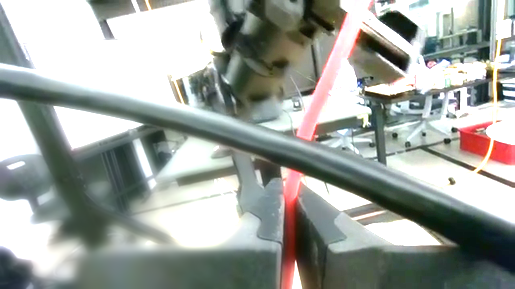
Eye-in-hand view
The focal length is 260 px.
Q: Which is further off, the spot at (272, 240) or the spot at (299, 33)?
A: The spot at (299, 33).
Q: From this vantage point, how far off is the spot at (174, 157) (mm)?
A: Approximately 1107 mm.
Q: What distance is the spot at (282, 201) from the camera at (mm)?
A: Approximately 83 mm.
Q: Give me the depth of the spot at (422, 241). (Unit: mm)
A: Approximately 544 mm.
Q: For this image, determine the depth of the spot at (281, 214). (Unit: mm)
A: Approximately 74 mm.
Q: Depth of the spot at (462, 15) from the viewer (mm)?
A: Approximately 3408 mm.
